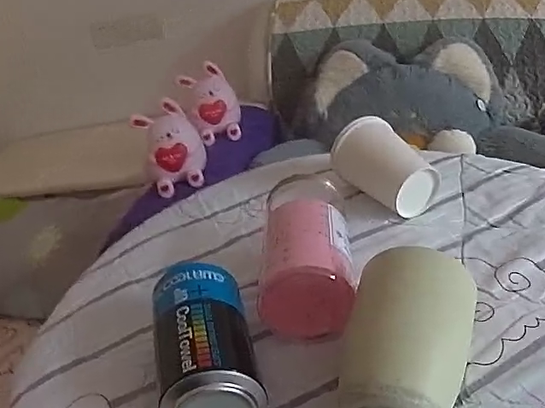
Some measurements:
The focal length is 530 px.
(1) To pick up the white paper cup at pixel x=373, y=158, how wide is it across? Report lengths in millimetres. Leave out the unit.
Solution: 60
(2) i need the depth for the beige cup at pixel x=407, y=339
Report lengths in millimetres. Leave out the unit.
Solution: 284
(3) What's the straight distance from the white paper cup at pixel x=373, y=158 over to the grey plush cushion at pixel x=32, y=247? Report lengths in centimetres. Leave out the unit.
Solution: 98.0
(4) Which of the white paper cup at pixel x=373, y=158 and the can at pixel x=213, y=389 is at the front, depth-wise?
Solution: can
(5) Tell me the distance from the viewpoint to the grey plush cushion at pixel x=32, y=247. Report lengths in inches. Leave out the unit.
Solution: 42.3
